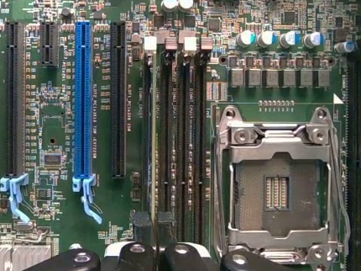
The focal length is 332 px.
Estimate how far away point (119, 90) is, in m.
0.197
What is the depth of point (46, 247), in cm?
19.9
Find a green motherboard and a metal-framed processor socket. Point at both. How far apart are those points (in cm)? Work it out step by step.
Green motherboard: at (59, 108), depth ~ 20.1 cm
Metal-framed processor socket: at (275, 183), depth ~ 20.0 cm
Difference across the image ~ 13.9 cm
Depth difference = 20.1 - 20.0 = 0.1 cm
Straight-line distance = sqrt(difference across the image**2 + depth difference**2) = sqrt(13.9**2 + 0.1**2) = 13.9 cm
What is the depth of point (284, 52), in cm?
20.3
